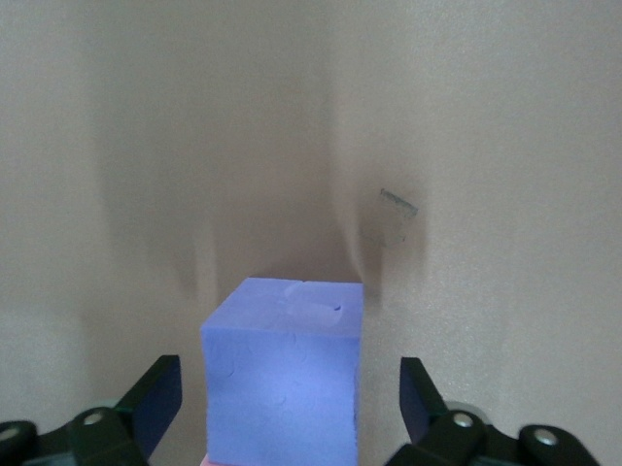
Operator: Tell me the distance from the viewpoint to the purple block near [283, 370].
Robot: 5.3 inches or so.
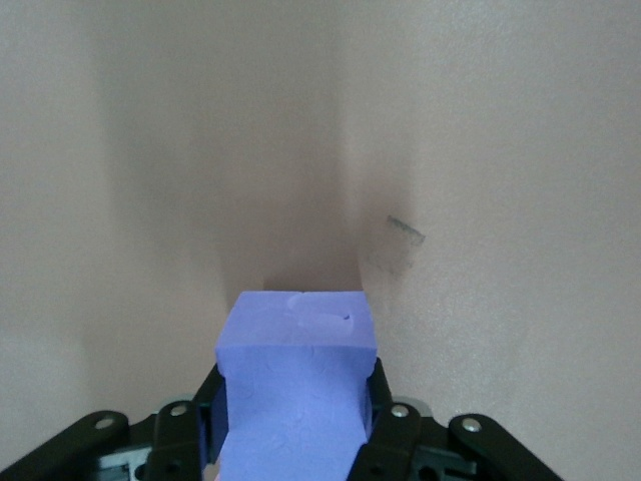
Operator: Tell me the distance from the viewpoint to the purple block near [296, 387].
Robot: 5.3 inches or so.
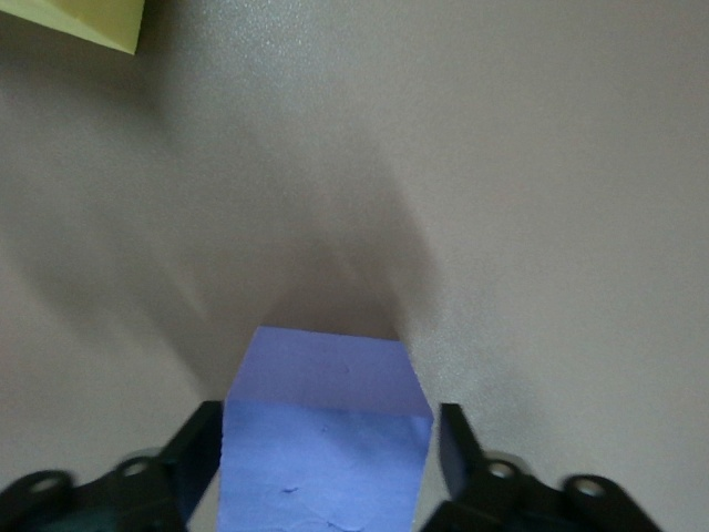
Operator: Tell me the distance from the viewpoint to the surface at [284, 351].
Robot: 6.1 inches or so.
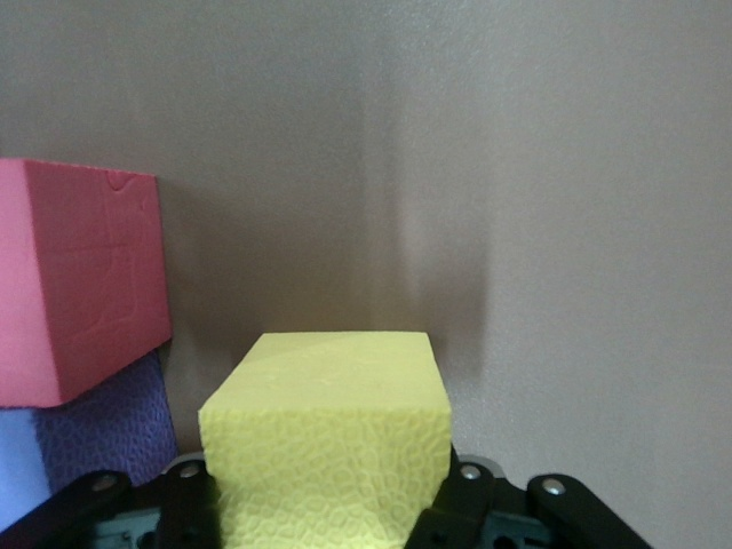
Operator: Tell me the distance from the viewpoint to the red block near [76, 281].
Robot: 4.5 inches or so.
